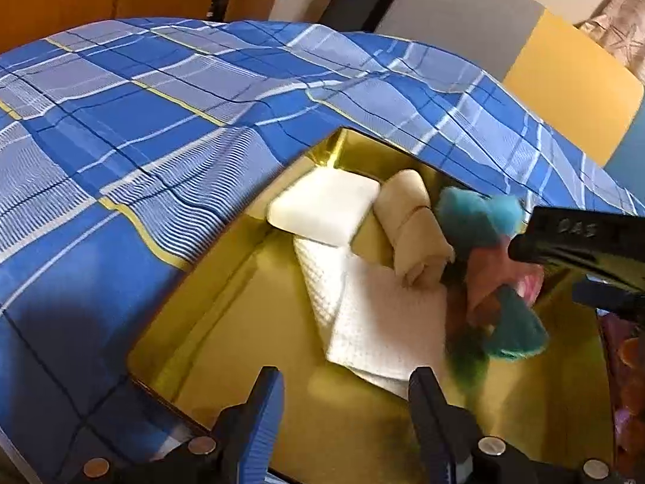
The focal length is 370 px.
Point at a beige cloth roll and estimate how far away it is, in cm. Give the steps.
Location: (401, 208)
Edge pixels: (389, 241), (436, 220)
Span in pixels = √((436 − 389)² + (241 − 220)²) = 51 px
Real span ≈ 3.8 cm
Depth = focal length × real span / span in pixels = 370 × 3.8 / 51 = 27.6 cm
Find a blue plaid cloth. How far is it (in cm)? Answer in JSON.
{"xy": [72, 173], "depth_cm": 22.5}
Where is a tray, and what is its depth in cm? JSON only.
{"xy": [240, 315], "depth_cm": 20.8}
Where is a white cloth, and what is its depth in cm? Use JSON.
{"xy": [381, 328], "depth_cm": 21.6}
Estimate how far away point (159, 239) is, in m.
0.22
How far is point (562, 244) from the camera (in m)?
0.14
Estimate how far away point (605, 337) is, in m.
0.25
